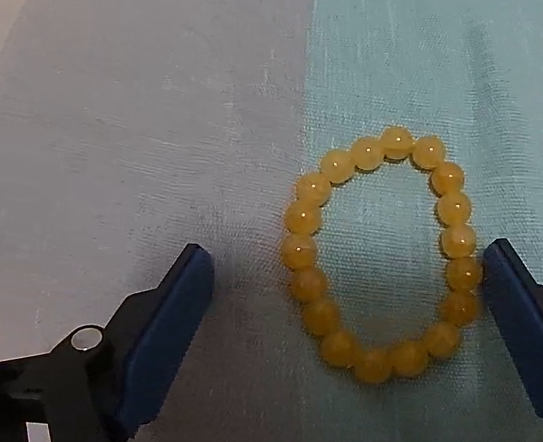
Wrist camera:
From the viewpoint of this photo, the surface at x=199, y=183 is 135 millimeters away.
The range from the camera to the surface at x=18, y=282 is 135 millimeters.
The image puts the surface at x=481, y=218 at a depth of 117 millimeters.
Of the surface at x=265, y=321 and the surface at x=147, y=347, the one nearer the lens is the surface at x=147, y=347.
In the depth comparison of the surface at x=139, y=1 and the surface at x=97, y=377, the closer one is the surface at x=97, y=377.
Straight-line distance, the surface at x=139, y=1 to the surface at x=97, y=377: 154 millimeters.
